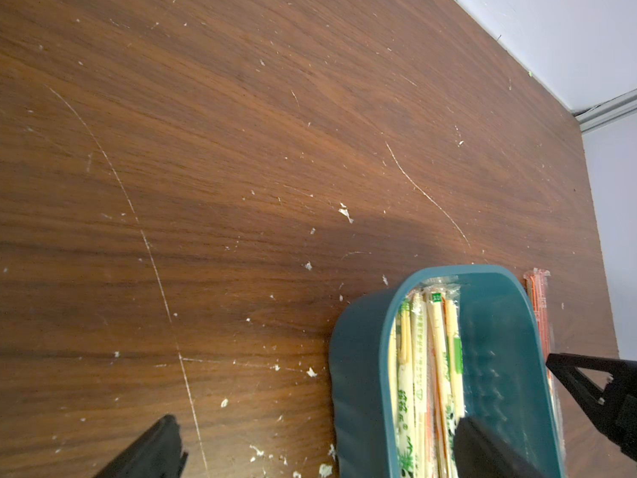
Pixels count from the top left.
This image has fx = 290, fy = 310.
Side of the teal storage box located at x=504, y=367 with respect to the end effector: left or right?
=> right
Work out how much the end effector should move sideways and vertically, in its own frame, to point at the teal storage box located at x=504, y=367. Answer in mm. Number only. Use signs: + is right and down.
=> (155, 95)
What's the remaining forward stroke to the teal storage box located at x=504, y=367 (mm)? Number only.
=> 110
